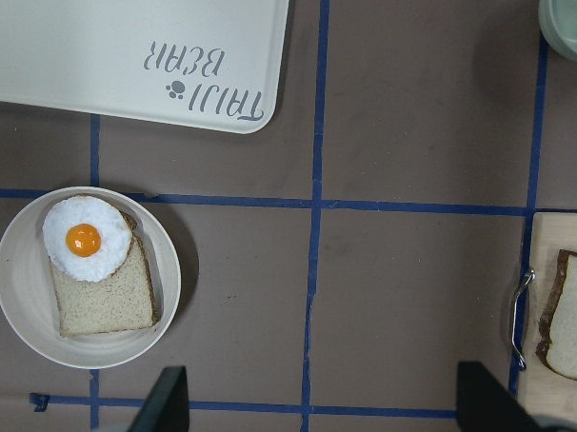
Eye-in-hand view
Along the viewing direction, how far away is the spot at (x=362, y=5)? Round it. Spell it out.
Forty-seven centimetres.
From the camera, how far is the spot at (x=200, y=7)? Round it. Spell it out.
Forty-seven centimetres.
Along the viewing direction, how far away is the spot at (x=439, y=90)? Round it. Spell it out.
Forty-eight centimetres.
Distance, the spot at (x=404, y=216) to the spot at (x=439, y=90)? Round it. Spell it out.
Fourteen centimetres.
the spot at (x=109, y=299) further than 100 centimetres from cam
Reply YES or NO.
NO.
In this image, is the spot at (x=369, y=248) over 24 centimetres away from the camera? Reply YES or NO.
YES.
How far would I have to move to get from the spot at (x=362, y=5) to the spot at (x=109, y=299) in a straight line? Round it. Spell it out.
Forty-two centimetres.
